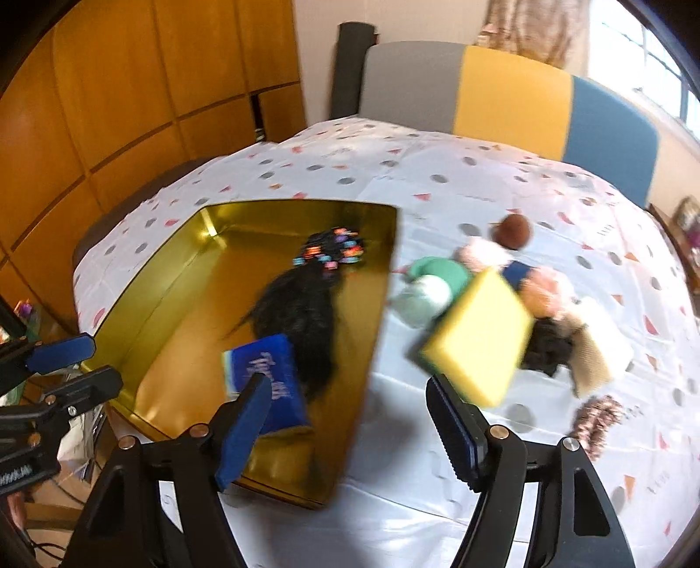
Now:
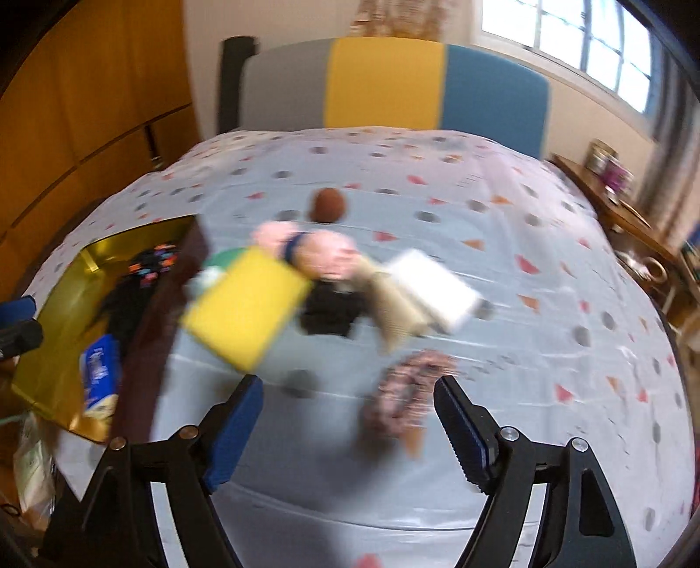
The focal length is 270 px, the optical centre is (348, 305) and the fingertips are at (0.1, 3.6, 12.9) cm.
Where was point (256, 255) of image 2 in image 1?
[494, 279]
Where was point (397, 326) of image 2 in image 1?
[595, 373]
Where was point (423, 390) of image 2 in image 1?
[603, 431]
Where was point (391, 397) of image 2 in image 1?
[585, 435]
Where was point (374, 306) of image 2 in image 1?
[575, 349]
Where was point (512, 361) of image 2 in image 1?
[641, 411]
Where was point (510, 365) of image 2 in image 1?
[639, 414]
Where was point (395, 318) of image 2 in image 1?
[595, 365]
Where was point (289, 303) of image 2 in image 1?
[522, 339]
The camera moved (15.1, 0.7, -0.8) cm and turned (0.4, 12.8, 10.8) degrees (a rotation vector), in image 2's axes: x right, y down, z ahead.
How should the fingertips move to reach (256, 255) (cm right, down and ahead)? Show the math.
In image 1: (494, 279)
Lens distortion: too large to triangulate
Estimated depth ≈ 23.1 cm
Right of the camera ≈ -8.3 cm
Down from the camera ≈ -4.5 cm
Offset = (right, down, depth) − fingertips = (-8.3, -4.5, 23.1) − (0.1, 3.6, 12.9) = (-8.4, -8.1, 10.2) cm
Is that point where the fingertips would close? no
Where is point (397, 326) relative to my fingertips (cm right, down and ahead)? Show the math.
In image 1: (595, 373)
Lens distortion: too large to triangulate
Estimated depth ≈ 21.6 cm
Right of the camera = (x − centre x) × depth ÷ focal length = (397 − 348) × 21.6 ÷ 270 = 3.9 cm
Down from the camera = (y − centre y) × depth ÷ focal length = (326 − 305) × 21.6 ÷ 270 = 1.7 cm
Offset = (right, down, depth) − fingertips = (3.9, 1.7, 21.6) − (0.1, 3.6, 12.9) = (3.8, -1.9, 8.7) cm
Is that point where the fingertips would close? no
